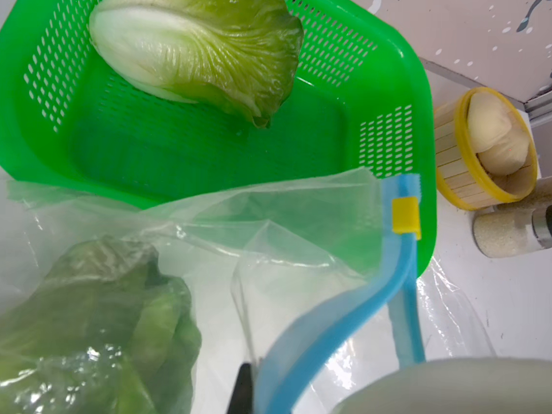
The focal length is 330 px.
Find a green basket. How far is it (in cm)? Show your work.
Pixel: (77, 131)
Opposite edges: (6, 20), (432, 116)
Apparent size = sqrt((432 - 6)**2 + (116 - 20)**2) = 437 px
Physical size ~ 38.9 cm
Depth = focal length * physical size / apparent size = 330 * 38.9 / 437 = 29.4 cm
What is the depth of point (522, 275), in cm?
51.7
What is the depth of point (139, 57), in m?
0.280
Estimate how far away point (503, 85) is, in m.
0.666
